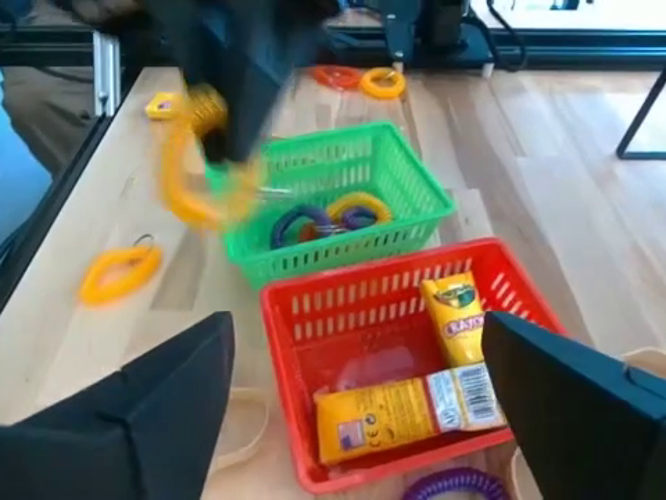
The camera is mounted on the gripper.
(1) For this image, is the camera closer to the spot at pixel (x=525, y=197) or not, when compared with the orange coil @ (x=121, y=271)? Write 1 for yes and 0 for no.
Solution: 0
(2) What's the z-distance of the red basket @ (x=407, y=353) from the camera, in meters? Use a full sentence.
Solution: In this image, the depth of the red basket @ (x=407, y=353) is roughly 0.287 m.
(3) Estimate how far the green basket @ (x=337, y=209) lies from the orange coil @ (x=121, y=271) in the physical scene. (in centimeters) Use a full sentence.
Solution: Measured point to point, the orange coil @ (x=121, y=271) and the green basket @ (x=337, y=209) are 16.8 cm apart.
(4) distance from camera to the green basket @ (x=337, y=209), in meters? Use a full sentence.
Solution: In camera coordinates, the green basket @ (x=337, y=209) has a depth of 0.346 m.
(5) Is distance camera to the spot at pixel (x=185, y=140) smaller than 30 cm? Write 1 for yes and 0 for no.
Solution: 1
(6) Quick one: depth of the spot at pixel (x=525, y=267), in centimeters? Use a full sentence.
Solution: From the lens, the spot at pixel (x=525, y=267) is about 34.1 cm away.
